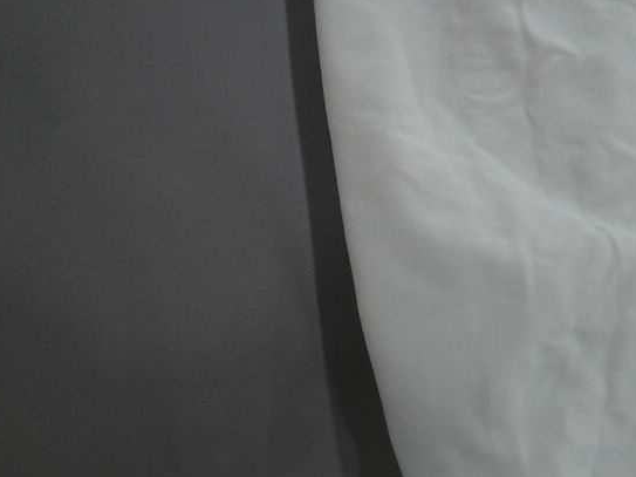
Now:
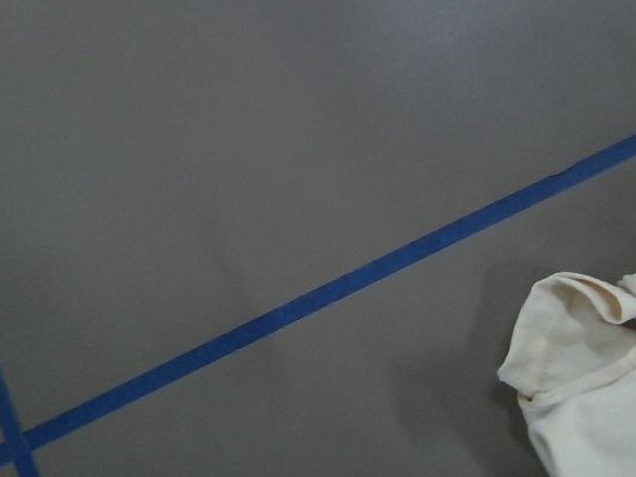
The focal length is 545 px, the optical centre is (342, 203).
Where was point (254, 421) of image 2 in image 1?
out of view
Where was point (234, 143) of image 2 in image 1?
out of view
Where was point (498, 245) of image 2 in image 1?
out of view
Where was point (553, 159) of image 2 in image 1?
out of view
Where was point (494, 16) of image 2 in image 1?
out of view
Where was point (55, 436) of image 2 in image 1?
out of view
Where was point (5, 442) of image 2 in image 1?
out of view
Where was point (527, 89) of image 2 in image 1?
out of view
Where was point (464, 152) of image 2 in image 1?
out of view
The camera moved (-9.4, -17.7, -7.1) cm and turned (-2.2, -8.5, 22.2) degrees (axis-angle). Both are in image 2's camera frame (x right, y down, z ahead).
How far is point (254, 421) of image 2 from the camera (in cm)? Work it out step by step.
Match in image 1: out of view, so can't triangulate
Estimated depth ≈ 26.4 cm
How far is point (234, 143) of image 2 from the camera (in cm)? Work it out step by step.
Match in image 1: out of view, so can't triangulate
Estimated depth ≈ 28.6 cm
